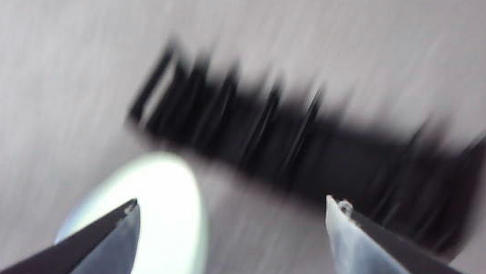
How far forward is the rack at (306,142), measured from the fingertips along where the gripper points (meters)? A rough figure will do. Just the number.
0.36
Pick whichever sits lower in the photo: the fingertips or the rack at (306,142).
the fingertips
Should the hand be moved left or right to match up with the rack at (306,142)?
right
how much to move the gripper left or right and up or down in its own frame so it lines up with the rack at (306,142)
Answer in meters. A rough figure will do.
right by 0.08 / down by 0.13
